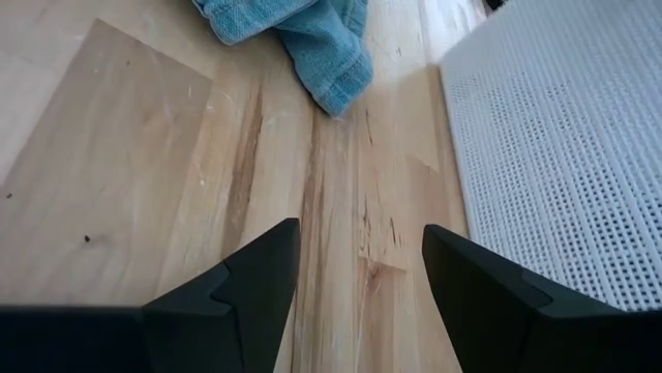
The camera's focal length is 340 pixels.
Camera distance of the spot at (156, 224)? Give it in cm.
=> 10.8 centimetres.
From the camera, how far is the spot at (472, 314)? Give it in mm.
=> 78 millimetres.
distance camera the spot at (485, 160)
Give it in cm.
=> 25.4 centimetres.
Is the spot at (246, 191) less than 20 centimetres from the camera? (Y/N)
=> Y.
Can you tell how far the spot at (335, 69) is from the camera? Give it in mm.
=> 172 millimetres.
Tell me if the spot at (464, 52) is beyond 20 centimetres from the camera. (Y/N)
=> Y.
